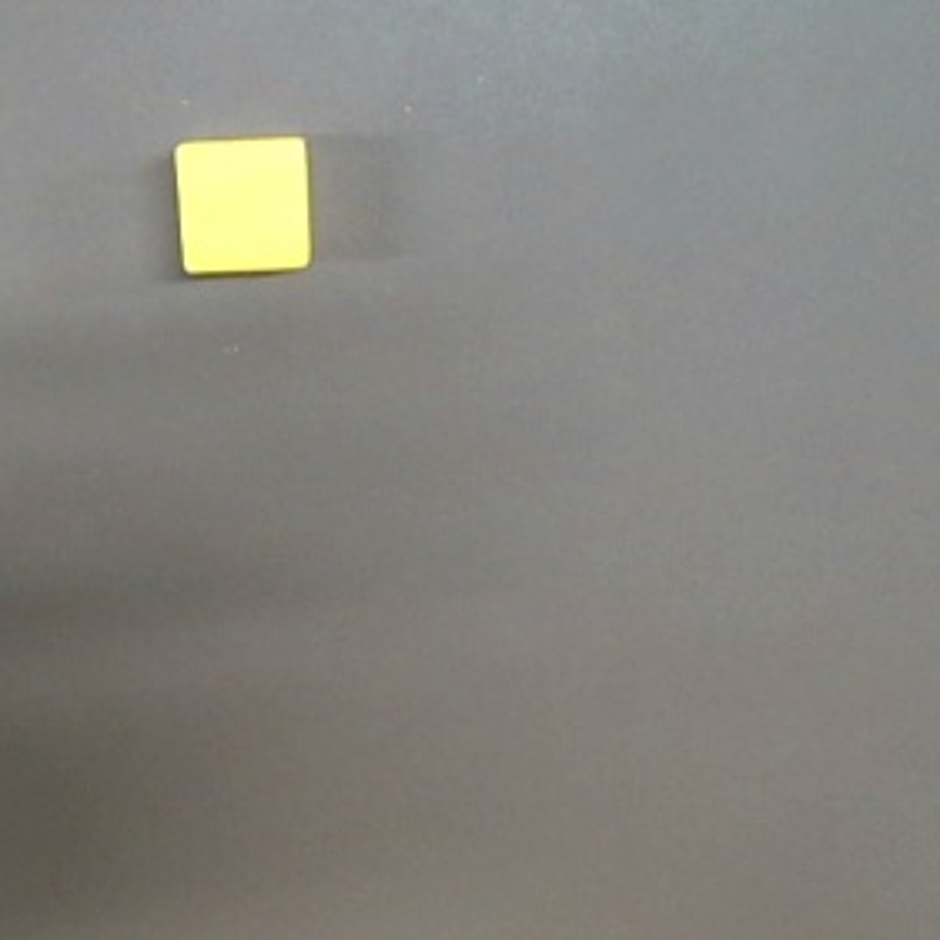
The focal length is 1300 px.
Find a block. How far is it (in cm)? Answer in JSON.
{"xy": [245, 182], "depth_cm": 49.0}
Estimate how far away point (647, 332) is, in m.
0.555
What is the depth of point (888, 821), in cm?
63.1
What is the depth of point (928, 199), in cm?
53.2
